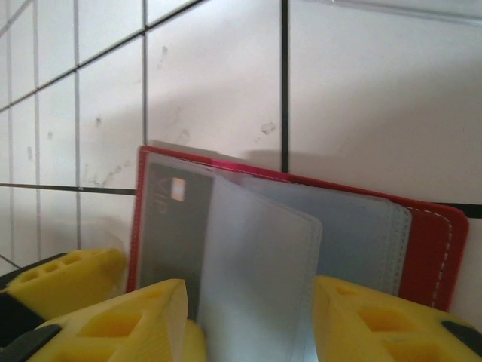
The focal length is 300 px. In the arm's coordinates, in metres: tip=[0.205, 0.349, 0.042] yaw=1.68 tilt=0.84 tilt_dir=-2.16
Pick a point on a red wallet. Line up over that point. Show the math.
Red wallet: pixel (439, 229)
Where the gripper would land: (275, 282)
Gap right in the image ≈ 0.047 m
Gap up in the image ≈ 0.020 m
Image right, in the arm's axes = (cos(yaw), sin(yaw)) = (cos(1.68), sin(1.68)) = (-0.109, 0.994)
Image up, in the arm's axes = (-sin(yaw), cos(yaw)) = (-0.994, -0.109)
Move = gap right × image right + gap up × image up = 0.047 × (-0.109, 0.994) + 0.020 × (-0.994, -0.109) = (-0.025, 0.045) m
Goal = tip + move = (0.205, 0.349) + (-0.025, 0.045) = (0.180, 0.394) m
Distance to move = √((-0.025)² + 0.045²) = 0.051 m
Lined up before moving (within 0.02 m)? 0.051 ≥ 0.02, so no
